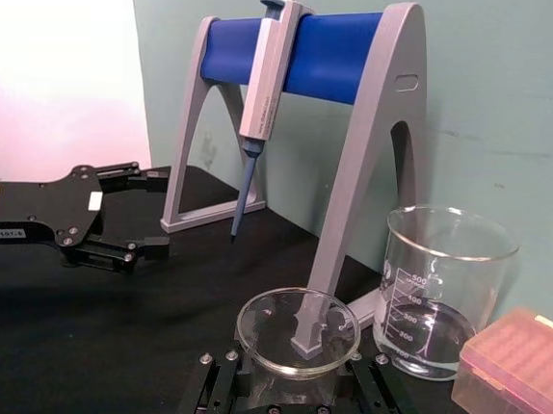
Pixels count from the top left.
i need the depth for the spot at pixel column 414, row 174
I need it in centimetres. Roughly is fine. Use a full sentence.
From the lens, the spot at pixel column 414, row 174 is about 32 cm away.
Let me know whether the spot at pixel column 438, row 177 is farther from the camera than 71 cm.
Nope
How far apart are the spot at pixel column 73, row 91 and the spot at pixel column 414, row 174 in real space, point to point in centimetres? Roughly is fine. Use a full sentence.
The 3D distance between the spot at pixel column 73, row 91 and the spot at pixel column 414, row 174 comes to 85 cm.
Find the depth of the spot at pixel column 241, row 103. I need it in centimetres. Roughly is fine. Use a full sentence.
Relative to the camera, the spot at pixel column 241, row 103 sits at a depth of 52 cm.
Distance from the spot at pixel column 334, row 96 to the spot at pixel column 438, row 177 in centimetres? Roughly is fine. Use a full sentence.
Between the spot at pixel column 438, row 177 and the spot at pixel column 334, row 96, the distance is 14 cm.
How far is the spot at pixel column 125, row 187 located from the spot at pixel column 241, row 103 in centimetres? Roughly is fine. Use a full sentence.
The distance of the spot at pixel column 125, row 187 from the spot at pixel column 241, row 103 is about 24 cm.
